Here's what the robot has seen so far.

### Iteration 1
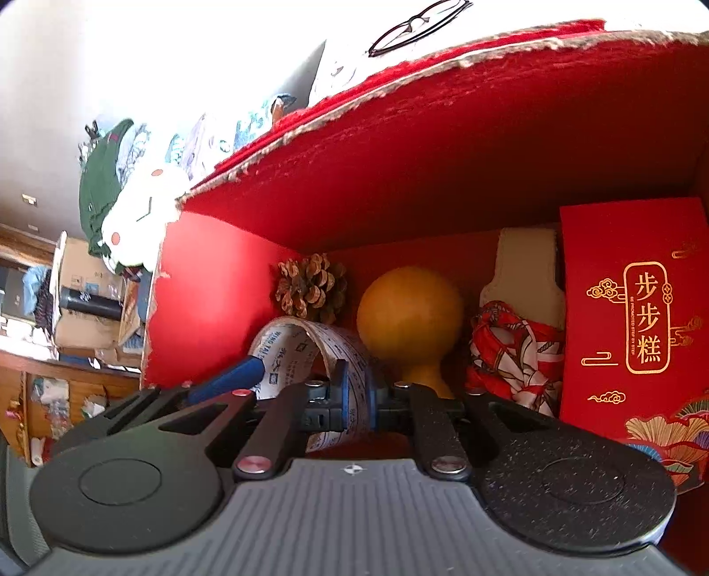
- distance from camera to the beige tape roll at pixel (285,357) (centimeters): 22
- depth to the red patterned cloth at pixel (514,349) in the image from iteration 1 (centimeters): 14
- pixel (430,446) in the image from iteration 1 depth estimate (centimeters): 6

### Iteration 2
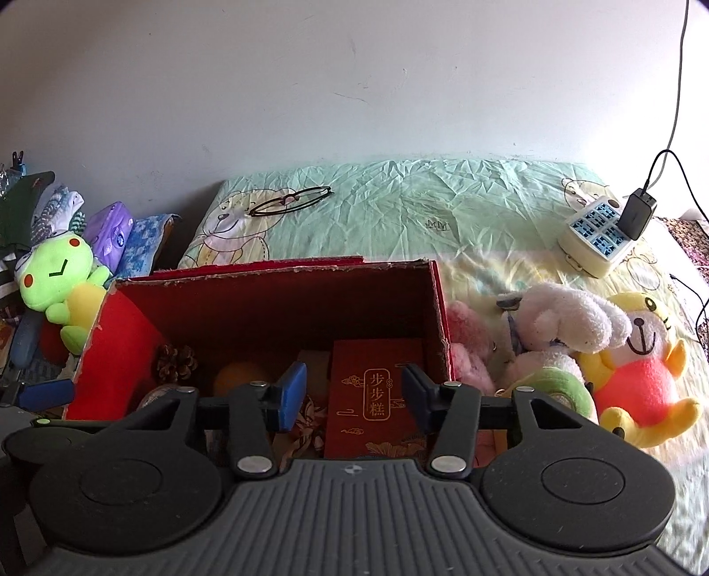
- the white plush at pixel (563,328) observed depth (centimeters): 23
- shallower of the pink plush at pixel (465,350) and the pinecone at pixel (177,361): pink plush
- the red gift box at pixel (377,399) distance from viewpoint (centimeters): 26

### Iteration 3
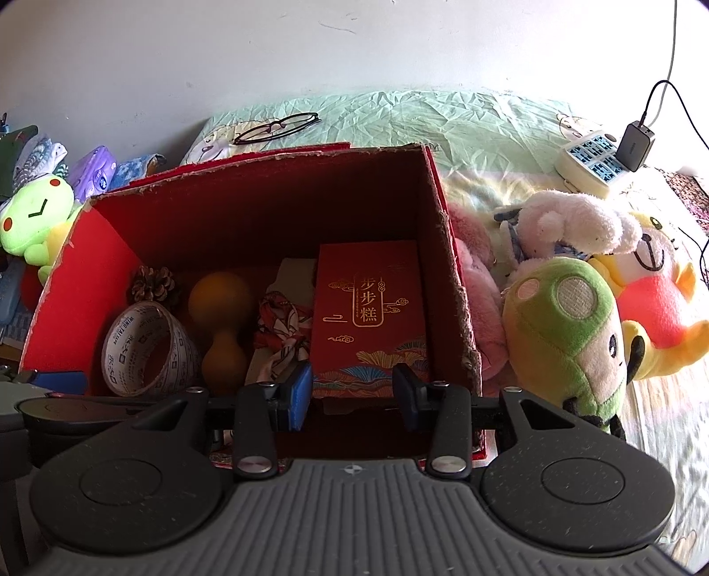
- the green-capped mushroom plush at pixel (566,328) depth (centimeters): 14
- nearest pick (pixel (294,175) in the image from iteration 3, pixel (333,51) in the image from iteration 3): pixel (294,175) in the image from iteration 3
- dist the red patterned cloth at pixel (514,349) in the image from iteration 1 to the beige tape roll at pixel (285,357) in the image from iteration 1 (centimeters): 14
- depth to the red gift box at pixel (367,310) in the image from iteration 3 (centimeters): 24
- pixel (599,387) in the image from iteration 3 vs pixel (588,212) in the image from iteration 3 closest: pixel (599,387) in the image from iteration 3
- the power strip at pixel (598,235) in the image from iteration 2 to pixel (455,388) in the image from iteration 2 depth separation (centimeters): 28
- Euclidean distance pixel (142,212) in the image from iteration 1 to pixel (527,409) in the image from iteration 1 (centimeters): 41
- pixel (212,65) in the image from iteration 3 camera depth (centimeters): 45
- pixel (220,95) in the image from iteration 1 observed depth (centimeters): 54
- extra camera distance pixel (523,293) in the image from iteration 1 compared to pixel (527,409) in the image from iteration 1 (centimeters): 6
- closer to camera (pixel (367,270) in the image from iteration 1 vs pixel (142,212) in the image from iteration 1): pixel (367,270) in the image from iteration 1
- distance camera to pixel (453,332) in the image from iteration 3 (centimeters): 15
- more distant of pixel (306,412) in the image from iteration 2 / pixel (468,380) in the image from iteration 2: pixel (306,412) in the image from iteration 2
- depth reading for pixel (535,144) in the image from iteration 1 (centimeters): 10
